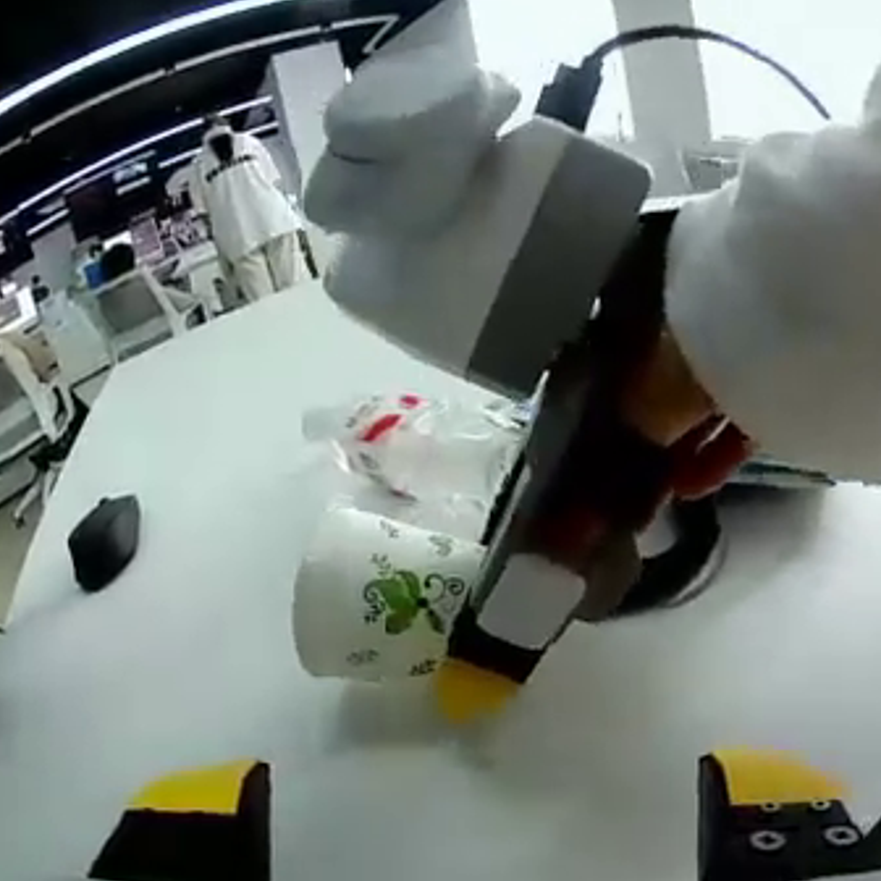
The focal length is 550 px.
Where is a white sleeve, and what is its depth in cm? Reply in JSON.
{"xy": [863, 347], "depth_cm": 7.7}
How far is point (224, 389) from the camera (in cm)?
59.6
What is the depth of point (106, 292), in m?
1.995
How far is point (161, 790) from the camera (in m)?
0.083
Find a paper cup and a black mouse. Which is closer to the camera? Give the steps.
Paper cup: at (378, 583), depth ≈ 19.4 cm
Black mouse: at (106, 538), depth ≈ 33.8 cm
Depths: 19.4 < 33.8
Closer: paper cup
